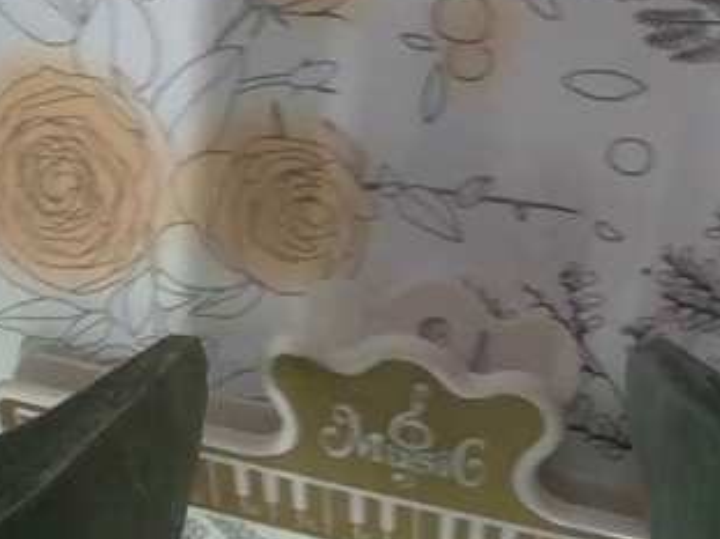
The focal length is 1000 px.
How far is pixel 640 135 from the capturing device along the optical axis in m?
0.144

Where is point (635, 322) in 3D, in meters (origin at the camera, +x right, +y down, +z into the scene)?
(0.042, 0.008, 0.150)

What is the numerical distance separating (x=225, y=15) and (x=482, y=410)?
0.074 metres

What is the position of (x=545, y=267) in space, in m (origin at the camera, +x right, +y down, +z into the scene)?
(0.029, 0.000, 0.152)

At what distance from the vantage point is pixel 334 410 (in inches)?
5.84

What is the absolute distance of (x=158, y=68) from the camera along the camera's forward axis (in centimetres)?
16.5

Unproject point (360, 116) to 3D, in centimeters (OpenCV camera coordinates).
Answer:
(0.0, -2.4, 15.6)

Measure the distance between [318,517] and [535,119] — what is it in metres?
0.072

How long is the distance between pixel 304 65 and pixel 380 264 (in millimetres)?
34

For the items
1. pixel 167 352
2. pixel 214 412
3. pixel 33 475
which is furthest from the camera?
pixel 214 412

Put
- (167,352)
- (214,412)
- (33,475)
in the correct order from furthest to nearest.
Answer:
(214,412) → (167,352) → (33,475)

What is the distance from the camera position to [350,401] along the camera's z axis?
14.7 cm

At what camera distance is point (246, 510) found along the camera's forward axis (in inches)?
6.63

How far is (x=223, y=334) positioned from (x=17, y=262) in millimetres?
41

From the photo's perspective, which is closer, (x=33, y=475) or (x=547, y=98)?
(x=33, y=475)

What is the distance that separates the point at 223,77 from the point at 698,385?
0.289 ft

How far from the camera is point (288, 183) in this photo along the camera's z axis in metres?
0.162

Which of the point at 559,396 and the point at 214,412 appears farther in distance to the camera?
the point at 214,412

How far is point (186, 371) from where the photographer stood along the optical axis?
0.459 feet

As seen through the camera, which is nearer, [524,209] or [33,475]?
[33,475]

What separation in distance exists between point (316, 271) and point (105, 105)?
0.045 metres

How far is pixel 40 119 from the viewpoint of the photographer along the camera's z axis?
0.173 meters

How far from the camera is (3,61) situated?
173mm
